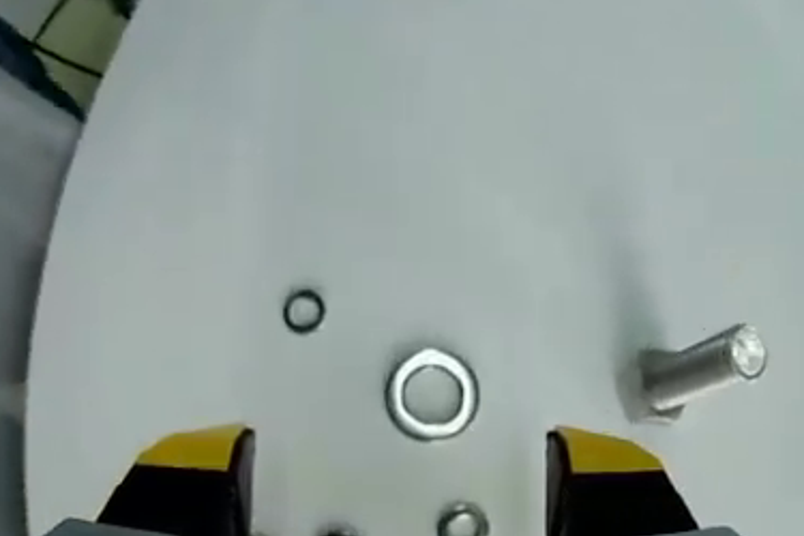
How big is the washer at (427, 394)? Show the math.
True size ≈ 3.4 cm
Opposite edges: (386, 394), (477, 394)
Size in pixels = 477 − 386 = 91 px
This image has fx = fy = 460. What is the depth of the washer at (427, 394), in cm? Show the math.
Depth = focal length × true size / size in pixels = 460 × 3.4 / 91 = 17.2 cm
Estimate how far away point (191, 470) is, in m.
0.080
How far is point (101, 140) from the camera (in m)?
0.234
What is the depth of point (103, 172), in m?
0.223
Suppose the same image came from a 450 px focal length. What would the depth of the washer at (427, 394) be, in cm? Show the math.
Depth = focal length × true size / size in pixels = 450 × 3.4 / 91 = 16.8 cm
